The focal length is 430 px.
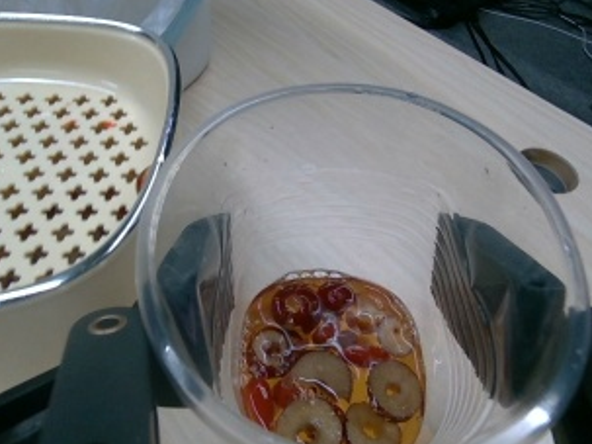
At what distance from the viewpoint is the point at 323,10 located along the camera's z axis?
457 mm

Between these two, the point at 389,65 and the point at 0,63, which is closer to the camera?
the point at 0,63

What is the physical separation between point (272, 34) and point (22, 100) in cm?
28.2

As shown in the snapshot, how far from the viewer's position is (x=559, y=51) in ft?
5.177

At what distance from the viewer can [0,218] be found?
0.154 meters

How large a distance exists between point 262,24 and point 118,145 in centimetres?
30.8

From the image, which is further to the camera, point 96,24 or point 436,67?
point 436,67

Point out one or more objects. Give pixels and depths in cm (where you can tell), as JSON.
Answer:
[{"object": "clear glass", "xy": [342, 192]}, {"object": "perforated strainer insert", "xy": [0, 188], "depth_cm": 16.2}]

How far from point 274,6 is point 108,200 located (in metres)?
0.372

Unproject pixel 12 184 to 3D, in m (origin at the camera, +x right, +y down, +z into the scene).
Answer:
(-0.110, -0.014, 0.164)

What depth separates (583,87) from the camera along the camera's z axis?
4.764 feet

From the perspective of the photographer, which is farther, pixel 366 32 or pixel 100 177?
pixel 366 32

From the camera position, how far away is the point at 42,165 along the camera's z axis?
0.559 feet

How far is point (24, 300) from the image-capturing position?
0.121 meters

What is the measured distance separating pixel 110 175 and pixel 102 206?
0.053 feet

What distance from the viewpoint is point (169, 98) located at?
164 millimetres

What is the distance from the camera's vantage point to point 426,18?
5.295ft

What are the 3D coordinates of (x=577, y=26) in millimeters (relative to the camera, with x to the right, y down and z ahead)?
(1144, -795, 1702)
